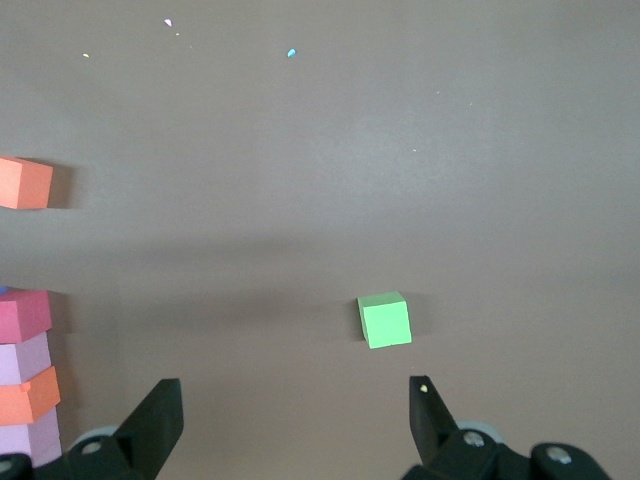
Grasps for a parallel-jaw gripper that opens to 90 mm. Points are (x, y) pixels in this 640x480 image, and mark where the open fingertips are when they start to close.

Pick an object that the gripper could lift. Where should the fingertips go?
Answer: [[356, 323], [411, 313]]

